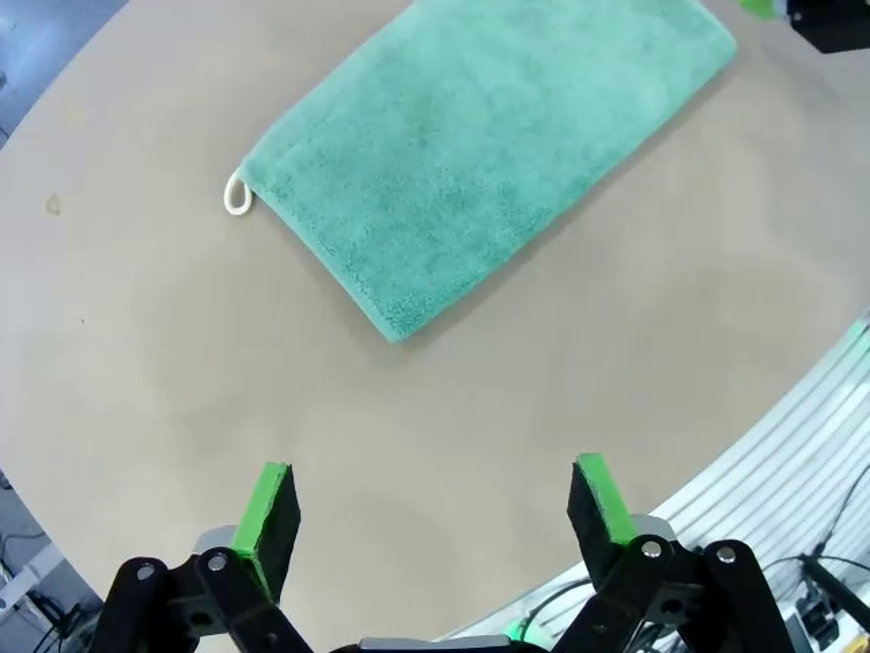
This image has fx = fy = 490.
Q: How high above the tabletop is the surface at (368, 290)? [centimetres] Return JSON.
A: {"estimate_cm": 0.0}
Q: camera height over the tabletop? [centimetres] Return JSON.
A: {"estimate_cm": 33.0}
